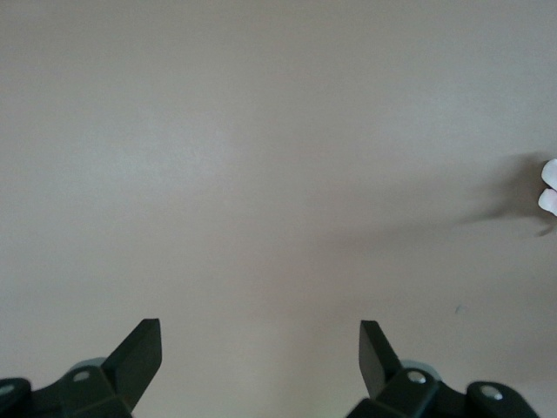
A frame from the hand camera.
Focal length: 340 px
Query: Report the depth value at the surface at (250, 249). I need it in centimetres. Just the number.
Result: 64.4
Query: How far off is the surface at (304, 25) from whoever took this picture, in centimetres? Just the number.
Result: 59.1
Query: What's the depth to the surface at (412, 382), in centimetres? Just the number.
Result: 10.1
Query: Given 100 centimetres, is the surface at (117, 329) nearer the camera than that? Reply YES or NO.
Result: YES
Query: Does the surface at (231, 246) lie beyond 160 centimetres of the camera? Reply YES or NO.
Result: NO
